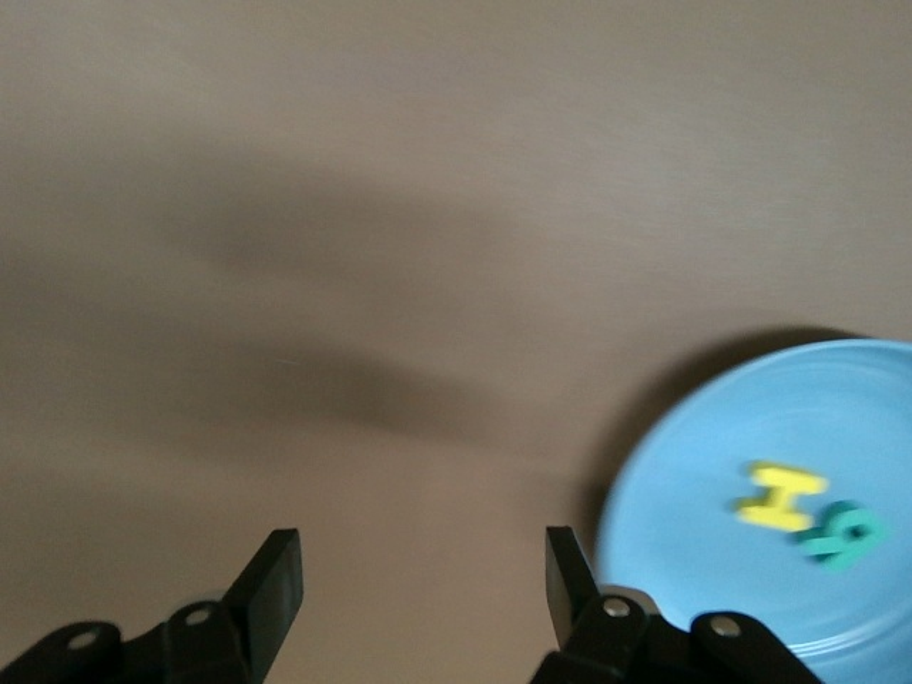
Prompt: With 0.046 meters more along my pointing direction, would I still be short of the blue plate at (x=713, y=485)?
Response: yep

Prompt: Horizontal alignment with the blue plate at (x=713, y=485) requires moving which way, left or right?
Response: right

